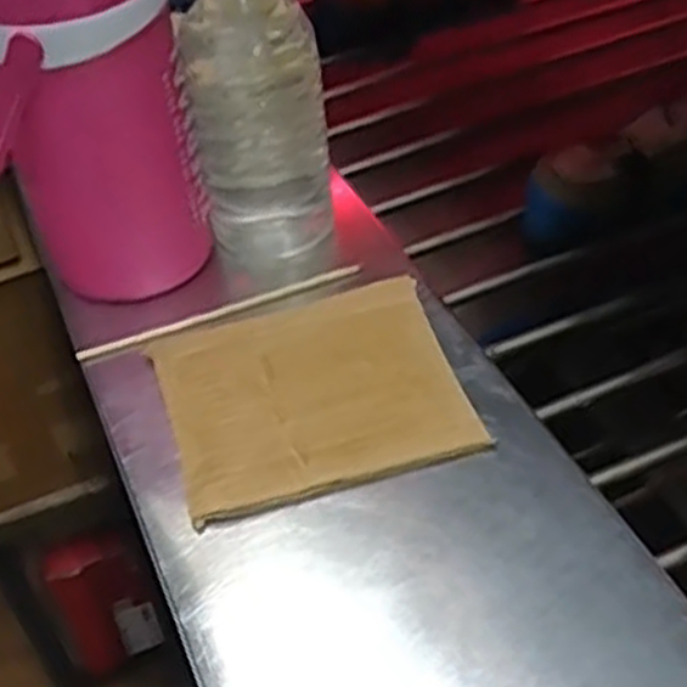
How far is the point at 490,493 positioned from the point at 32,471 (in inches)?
24.59

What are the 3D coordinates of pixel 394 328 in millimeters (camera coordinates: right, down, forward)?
(33, -9, 624)

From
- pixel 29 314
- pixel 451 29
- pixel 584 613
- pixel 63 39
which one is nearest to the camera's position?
pixel 584 613

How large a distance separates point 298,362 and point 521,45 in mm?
571

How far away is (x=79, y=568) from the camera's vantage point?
1.116 metres

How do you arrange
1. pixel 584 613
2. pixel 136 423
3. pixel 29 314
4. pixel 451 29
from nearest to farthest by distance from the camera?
pixel 584 613, pixel 136 423, pixel 29 314, pixel 451 29

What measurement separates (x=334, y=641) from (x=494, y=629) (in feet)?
0.260

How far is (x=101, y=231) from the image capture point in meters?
0.653

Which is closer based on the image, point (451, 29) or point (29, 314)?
point (29, 314)

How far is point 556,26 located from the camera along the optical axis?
1039 millimetres

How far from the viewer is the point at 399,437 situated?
1.827ft

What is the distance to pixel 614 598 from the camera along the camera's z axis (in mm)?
475

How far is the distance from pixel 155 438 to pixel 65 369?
39.4 cm

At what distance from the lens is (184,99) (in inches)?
24.23

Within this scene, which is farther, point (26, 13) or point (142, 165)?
point (142, 165)

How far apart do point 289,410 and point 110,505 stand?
0.569m

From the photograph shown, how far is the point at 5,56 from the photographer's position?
534 mm

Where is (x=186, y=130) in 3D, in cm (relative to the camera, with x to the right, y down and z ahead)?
(-10.2, -13.9, 62.9)

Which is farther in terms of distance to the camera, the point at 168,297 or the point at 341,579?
the point at 168,297

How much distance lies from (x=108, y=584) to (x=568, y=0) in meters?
0.861

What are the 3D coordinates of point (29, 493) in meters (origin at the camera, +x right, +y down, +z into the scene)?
(-0.335, 0.160, 1.016)

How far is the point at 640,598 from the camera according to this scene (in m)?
0.475

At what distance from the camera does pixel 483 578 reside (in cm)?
49.2
